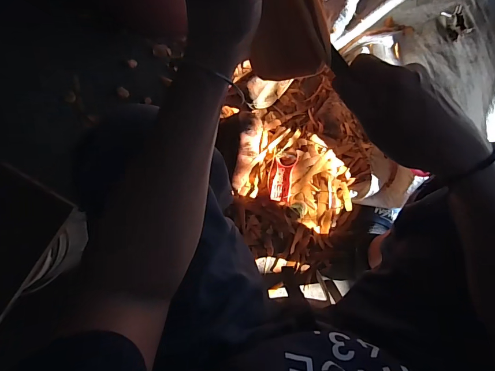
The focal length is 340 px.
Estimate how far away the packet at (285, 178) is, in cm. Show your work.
Endpoints: (288, 151), (277, 202)
Physical size ~ 12.4 cm
Apparent size = sqrt((288 - 277)**2 + (202 - 151)**2) = 52 px
Distance from the camera = focal length * physical size / apparent size = 340 * 12.4 / 52 = 81.1 cm
